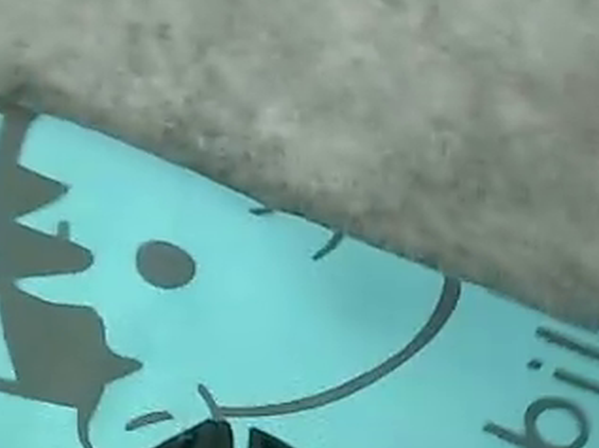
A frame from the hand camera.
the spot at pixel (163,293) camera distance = 15.8 centimetres.
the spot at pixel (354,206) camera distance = 16.8 centimetres.
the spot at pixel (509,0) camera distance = 16.5 centimetres.
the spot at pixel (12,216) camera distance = 15.5 centimetres.
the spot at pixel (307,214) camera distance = 16.8 centimetres.
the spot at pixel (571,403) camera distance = 16.3 centimetres.
